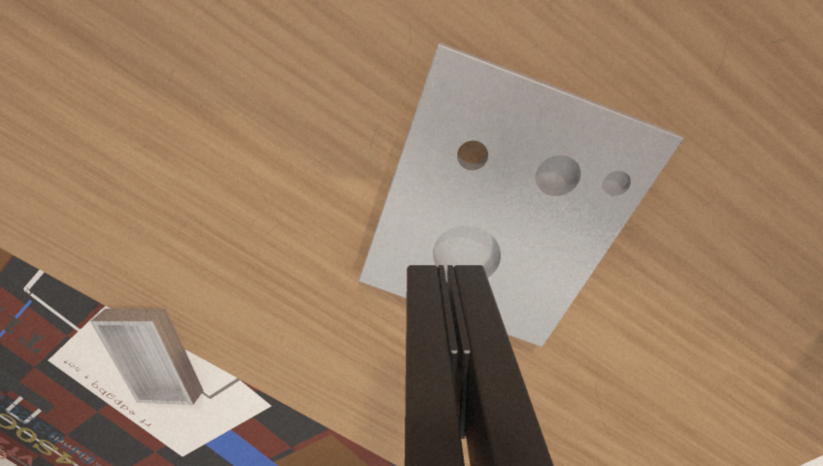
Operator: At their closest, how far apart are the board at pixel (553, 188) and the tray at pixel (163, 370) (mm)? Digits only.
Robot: 123
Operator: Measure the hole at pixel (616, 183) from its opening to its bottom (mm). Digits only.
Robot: 4
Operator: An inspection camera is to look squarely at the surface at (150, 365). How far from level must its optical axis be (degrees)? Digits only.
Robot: 90
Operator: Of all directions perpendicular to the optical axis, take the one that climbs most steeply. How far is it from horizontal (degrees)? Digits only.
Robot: 29
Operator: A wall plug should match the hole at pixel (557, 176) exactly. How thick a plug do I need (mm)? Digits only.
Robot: 17
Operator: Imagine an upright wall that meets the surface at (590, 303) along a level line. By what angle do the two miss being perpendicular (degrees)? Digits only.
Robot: 0
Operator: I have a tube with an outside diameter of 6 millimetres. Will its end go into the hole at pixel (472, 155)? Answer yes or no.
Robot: yes
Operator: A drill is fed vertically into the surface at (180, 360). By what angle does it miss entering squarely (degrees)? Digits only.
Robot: 90
